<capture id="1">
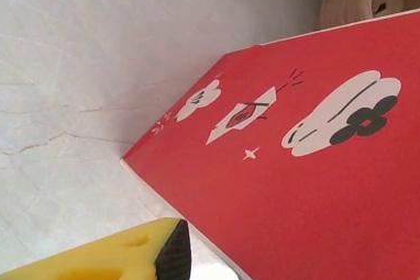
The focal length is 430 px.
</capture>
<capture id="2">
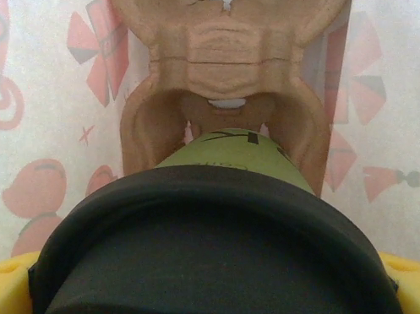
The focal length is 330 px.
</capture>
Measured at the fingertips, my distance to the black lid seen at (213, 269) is 1.6 inches.
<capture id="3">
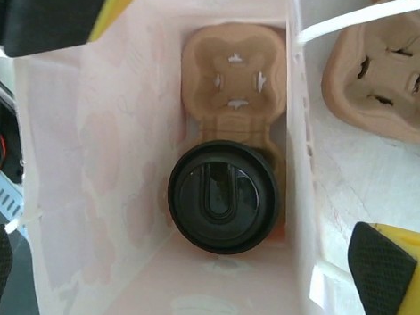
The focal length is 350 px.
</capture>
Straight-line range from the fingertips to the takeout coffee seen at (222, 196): 7.1 inches.
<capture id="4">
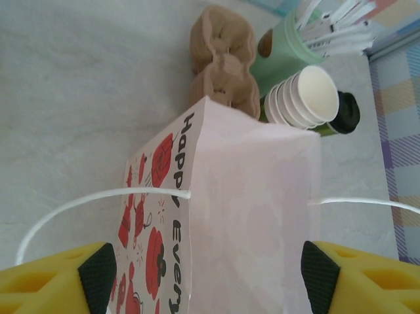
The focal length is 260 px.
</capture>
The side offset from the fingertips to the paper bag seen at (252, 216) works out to 2.0 inches to the right.
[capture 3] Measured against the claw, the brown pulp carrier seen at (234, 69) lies right.
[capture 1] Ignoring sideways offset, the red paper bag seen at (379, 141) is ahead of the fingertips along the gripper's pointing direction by 0.2 inches.
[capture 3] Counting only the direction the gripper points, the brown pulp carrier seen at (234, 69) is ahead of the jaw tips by 11.1 inches.
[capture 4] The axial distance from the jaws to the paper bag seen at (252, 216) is 6.4 inches.
